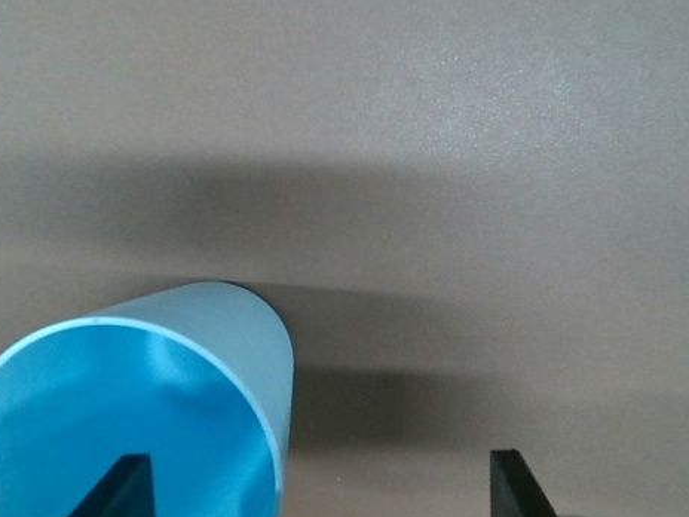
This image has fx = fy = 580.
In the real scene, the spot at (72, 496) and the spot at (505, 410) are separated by 14.5cm, point to point.
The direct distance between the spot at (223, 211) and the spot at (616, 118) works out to 13.9cm.
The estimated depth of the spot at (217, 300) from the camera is 17.9cm.
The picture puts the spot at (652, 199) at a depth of 19.3cm.
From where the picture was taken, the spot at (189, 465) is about 19.5cm away.
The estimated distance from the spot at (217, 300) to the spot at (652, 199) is 15.0cm.
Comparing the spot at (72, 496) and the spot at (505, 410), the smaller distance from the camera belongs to the spot at (72, 496).
